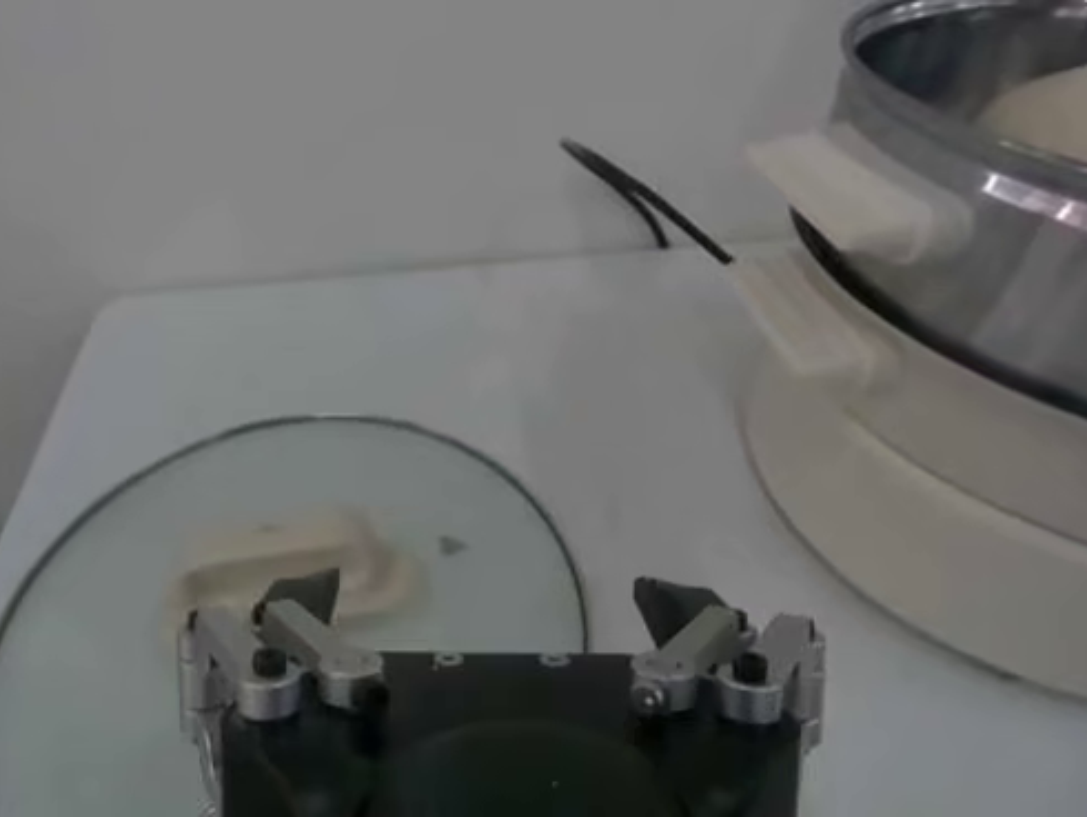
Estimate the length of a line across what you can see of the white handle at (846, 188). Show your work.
Real size ≈ 7.9 cm
Edges: (772, 140), (944, 253)
Apparent size = √((944 − 772)² + (253 − 140)²) = 206 px
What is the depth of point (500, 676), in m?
0.15
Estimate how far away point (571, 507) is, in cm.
40.3
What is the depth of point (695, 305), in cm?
54.6
